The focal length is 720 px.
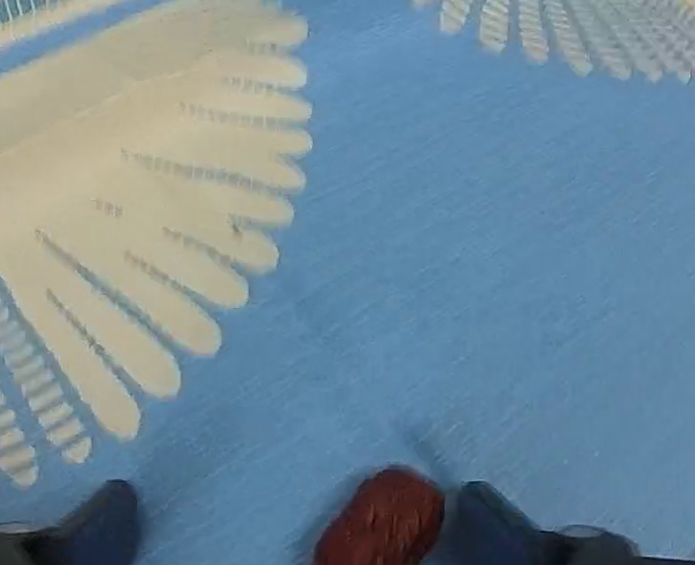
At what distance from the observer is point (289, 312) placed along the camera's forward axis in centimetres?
16.4

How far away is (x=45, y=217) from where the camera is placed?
174 millimetres

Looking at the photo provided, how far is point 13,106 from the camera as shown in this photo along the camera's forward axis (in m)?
0.194

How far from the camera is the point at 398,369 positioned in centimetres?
15.8

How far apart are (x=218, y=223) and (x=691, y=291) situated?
0.408ft

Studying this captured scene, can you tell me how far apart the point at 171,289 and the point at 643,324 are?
0.380 feet

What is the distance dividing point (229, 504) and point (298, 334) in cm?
4.2

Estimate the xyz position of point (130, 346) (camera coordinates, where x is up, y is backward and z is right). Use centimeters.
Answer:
(-1.4, -15.7, -4.9)

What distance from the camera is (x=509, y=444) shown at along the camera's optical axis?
0.150 m

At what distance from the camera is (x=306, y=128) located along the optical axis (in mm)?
195

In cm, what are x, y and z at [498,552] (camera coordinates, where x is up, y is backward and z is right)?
(-4.5, -11.4, 2.6)

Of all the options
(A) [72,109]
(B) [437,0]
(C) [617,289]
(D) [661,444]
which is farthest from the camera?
(B) [437,0]

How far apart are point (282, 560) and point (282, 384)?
3.9cm

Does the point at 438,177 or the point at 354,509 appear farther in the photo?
the point at 438,177

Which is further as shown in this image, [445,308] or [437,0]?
[437,0]

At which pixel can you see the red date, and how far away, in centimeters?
(378, 549), 12.4 centimeters

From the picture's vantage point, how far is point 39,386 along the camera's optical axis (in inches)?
5.91

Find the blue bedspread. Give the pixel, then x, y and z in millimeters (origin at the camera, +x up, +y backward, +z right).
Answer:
[612,254], at (8, -180, 70)

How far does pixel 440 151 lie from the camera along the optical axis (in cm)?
19.4
